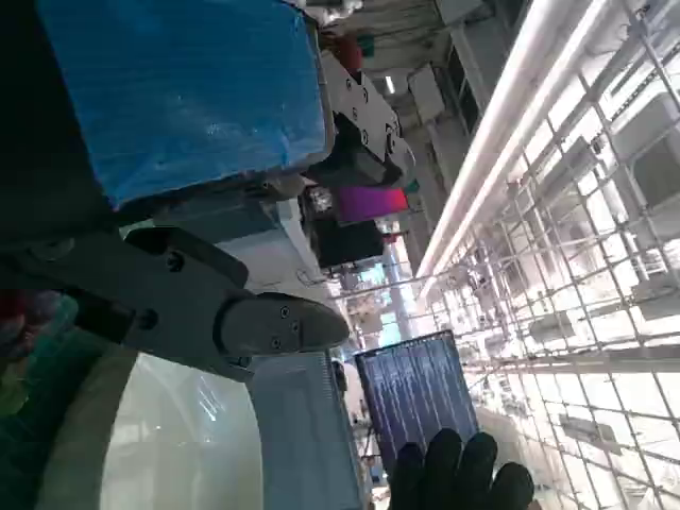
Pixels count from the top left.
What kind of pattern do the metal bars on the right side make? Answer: A grid
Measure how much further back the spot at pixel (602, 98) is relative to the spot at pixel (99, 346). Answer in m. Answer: 2.70m
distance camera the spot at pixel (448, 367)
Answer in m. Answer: 1.38m
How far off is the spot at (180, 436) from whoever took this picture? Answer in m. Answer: 0.38m
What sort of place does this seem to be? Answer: It looks like a cluttered, brightly lit indoor workspace or workshop.
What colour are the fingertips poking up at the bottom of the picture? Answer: Black
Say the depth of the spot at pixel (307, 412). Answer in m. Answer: 1.24m
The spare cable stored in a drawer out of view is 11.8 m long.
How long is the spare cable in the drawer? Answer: 11.8 m
